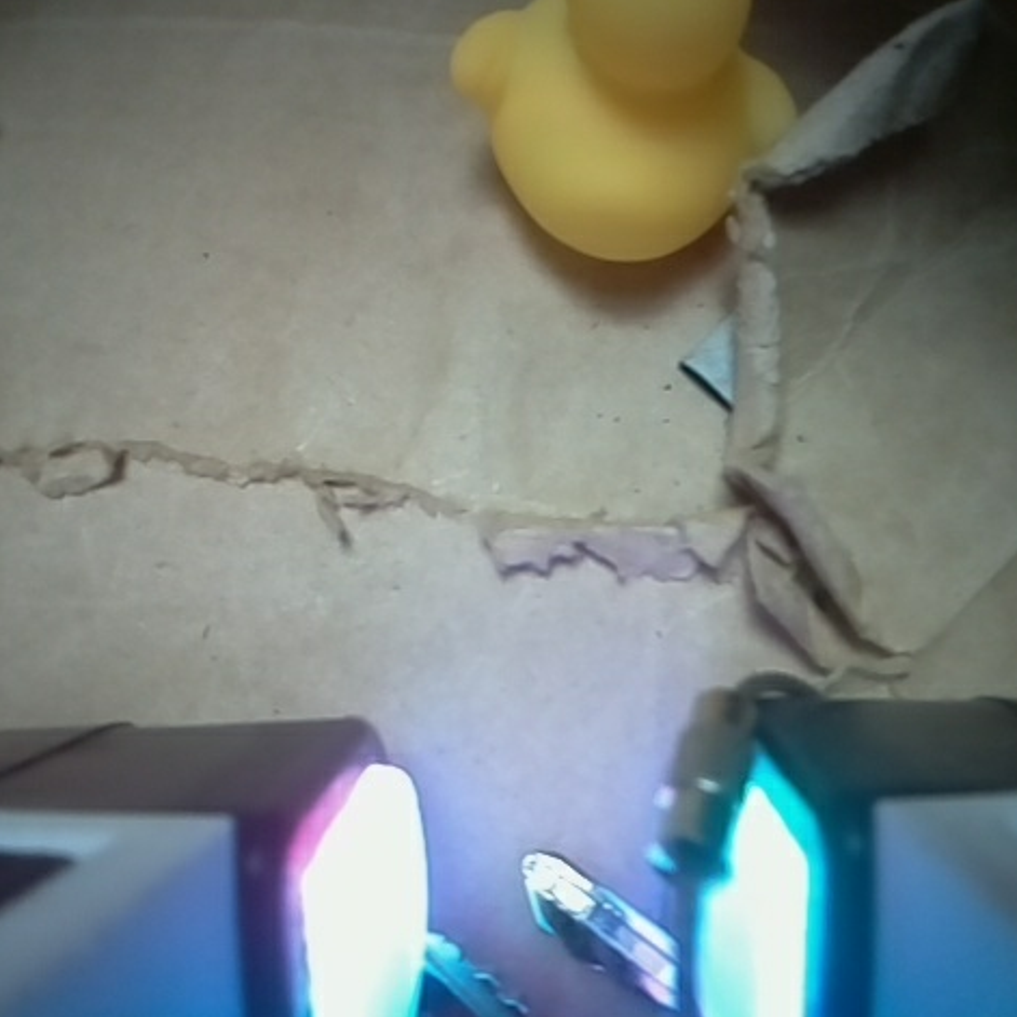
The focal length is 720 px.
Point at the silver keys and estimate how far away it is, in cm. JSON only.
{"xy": [599, 920], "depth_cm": 6.3}
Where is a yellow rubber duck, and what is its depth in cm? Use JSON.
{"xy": [629, 124], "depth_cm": 6.9}
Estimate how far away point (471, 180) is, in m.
0.09
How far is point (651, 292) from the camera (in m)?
0.08
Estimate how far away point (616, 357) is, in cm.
8.0
